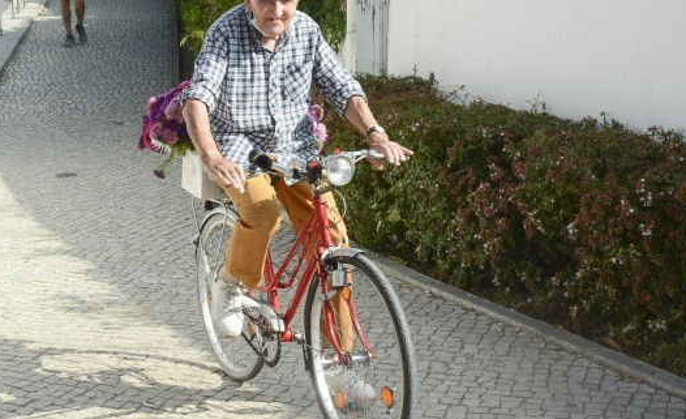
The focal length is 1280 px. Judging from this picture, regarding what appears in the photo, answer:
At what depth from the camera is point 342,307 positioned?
15.2 ft

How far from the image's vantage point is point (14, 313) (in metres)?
6.57

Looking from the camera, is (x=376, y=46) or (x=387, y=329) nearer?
(x=387, y=329)

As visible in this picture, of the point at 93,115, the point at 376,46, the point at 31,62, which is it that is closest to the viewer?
the point at 376,46

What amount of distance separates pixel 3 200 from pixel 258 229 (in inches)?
189

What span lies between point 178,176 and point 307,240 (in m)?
5.26

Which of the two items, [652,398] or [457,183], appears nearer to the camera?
[652,398]

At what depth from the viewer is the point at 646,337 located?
5619 mm

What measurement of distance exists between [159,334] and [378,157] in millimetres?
2012

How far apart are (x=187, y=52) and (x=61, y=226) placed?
8.10 metres

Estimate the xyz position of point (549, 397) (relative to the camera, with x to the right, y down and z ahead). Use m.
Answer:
(0.85, 0.77, 5.27)

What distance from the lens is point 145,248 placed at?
25.9ft

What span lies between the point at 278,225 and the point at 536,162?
1.60 metres

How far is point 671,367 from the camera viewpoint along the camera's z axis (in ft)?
17.9

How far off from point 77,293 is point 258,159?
8.85 ft

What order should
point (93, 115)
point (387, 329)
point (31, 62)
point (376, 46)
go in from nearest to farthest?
point (387, 329) < point (376, 46) < point (93, 115) < point (31, 62)

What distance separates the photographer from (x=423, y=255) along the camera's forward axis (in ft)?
23.1

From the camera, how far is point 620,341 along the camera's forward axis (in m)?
5.80

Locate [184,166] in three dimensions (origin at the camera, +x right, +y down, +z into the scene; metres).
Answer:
(-0.70, -0.19, 5.64)

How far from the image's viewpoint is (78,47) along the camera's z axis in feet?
54.0

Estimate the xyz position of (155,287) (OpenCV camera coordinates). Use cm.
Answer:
(-103, 43, 704)

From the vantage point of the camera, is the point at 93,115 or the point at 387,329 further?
the point at 93,115

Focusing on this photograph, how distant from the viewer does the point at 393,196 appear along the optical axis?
732 centimetres
